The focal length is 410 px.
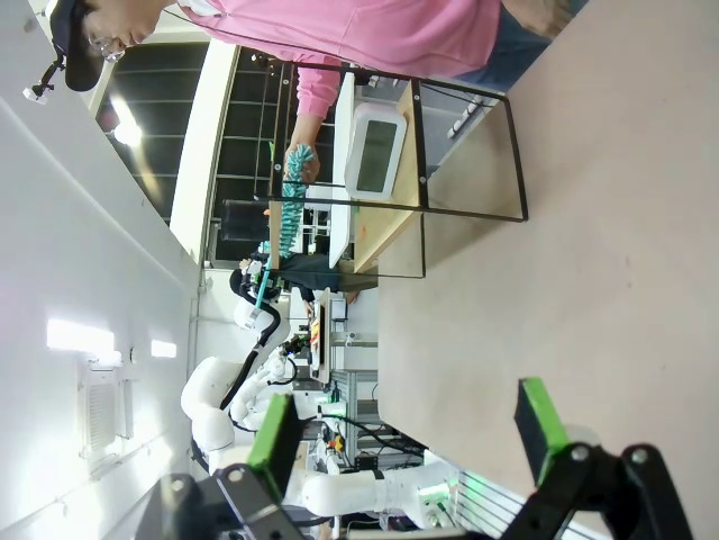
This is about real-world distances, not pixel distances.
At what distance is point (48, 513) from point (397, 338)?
2.358 metres

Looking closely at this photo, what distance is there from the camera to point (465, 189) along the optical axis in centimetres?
70.9

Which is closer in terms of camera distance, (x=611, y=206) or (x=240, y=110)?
(x=611, y=206)

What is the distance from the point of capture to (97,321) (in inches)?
105.92

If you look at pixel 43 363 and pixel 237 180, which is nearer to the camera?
pixel 43 363

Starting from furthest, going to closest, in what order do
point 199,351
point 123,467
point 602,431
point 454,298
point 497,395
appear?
point 199,351, point 123,467, point 454,298, point 497,395, point 602,431

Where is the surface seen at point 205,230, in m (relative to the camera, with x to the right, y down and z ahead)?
(-2.055, -0.734, 5.432)

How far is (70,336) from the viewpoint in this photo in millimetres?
2271

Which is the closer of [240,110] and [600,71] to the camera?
[600,71]

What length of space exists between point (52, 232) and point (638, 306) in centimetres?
275.5

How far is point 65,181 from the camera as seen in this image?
214.5cm

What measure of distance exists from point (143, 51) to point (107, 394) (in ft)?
18.829

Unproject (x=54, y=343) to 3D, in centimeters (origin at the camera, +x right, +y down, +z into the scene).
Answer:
(-186.7, 38.1, 207.2)

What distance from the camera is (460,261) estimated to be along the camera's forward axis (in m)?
0.723

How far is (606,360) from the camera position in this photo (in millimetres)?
364

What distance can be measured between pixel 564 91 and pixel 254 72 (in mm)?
6558

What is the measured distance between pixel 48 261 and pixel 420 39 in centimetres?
245.8

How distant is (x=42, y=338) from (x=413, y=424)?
88.50 inches

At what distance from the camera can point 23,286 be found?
1746mm

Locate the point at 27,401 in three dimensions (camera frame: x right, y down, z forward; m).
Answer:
(-1.822, 0.662, 1.706)

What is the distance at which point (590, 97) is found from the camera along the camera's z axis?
1.259 feet

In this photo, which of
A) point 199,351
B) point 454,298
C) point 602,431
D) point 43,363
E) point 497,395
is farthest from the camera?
point 199,351

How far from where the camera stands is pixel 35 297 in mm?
1876
